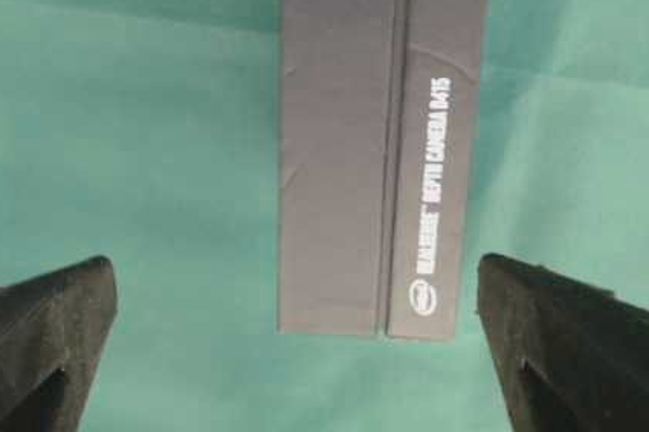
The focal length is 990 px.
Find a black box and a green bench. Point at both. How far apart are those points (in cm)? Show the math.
Black box: at (385, 99), depth ≈ 27.0 cm
Green bench: at (51, 70), depth ≈ 36.6 cm
Gap across the image ≈ 11.8 cm
Depth gap = 36.6 - 27.0 = 9.6 cm
Total distance = √(gap across the image² + depth gap²) = √(11.8² + 9.6²) = 15.2 cm
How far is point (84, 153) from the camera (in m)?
0.379
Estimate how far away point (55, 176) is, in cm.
38.4
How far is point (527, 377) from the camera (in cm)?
13.7
